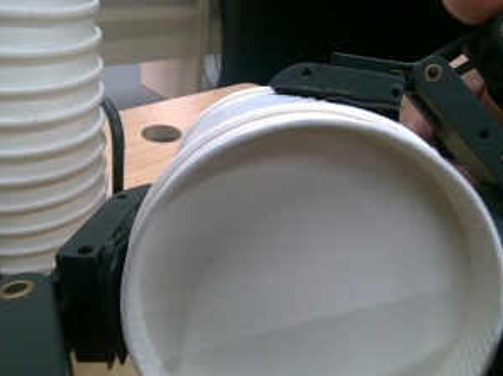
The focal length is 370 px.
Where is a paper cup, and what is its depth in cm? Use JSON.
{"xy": [315, 258], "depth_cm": 7.0}
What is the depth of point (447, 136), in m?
0.113
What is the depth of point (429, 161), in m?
0.062
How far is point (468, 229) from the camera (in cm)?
6.8
